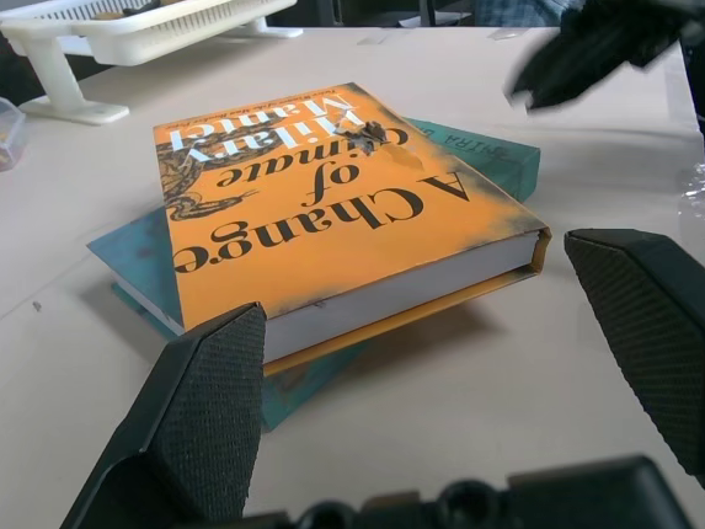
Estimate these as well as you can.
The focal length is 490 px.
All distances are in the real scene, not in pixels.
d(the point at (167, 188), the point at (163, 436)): 207 millimetres
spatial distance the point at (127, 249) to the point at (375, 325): 148 millimetres
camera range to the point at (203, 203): 234 millimetres
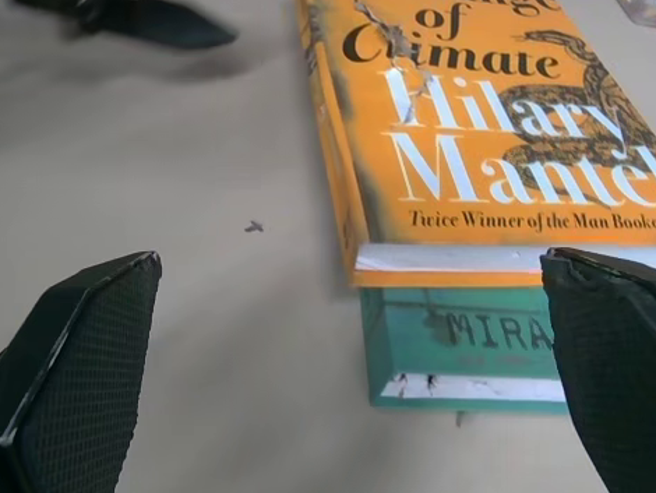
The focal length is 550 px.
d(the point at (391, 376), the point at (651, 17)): 435 millimetres
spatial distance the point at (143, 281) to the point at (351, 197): 121 millimetres
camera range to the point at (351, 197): 205 millimetres
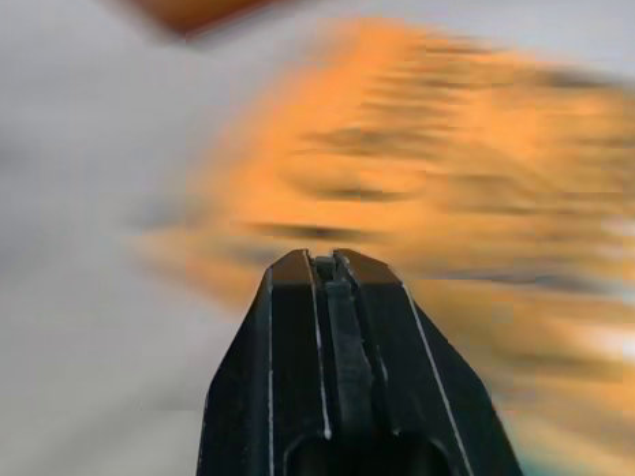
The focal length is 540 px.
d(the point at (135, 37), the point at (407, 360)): 328 millimetres
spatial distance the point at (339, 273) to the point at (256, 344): 20 millimetres
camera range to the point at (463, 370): 67 millimetres
